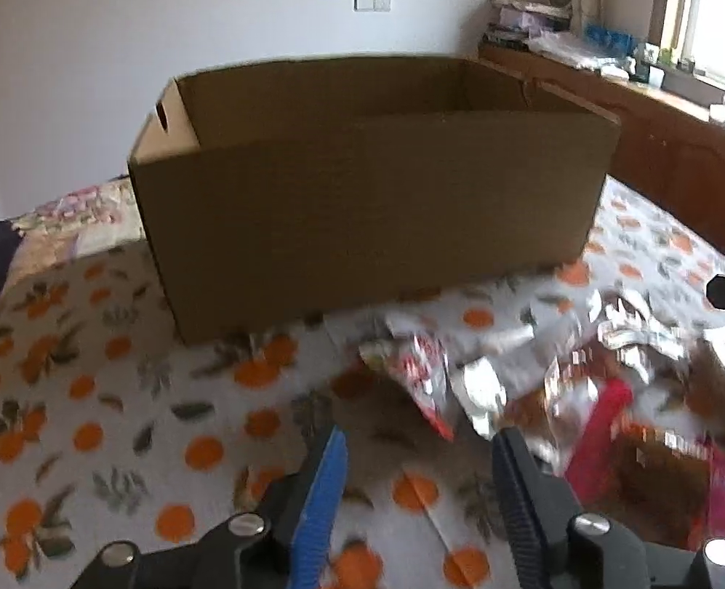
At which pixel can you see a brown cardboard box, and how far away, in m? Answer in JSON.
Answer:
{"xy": [373, 207], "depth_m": 0.241}

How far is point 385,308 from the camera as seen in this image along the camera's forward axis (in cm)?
28.7

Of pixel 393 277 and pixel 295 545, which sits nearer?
pixel 295 545

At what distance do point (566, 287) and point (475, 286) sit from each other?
0.070 m

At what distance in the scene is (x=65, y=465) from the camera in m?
0.190

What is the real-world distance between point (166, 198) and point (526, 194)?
21.3cm

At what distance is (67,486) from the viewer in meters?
0.180

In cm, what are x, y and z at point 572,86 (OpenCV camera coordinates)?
(81.7, -86.2, 152.2)

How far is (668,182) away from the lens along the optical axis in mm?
1225

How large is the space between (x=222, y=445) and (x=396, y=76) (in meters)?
0.376

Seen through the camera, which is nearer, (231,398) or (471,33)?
(231,398)

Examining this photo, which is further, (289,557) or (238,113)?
(238,113)

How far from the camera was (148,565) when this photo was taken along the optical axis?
6.7 centimetres

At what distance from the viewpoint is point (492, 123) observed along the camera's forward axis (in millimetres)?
227

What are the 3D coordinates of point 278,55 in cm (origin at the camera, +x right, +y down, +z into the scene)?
(-39.6, -104.7, 174.1)

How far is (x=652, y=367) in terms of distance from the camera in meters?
0.231

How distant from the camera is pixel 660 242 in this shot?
1.185 ft

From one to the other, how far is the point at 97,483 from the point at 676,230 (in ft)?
1.745
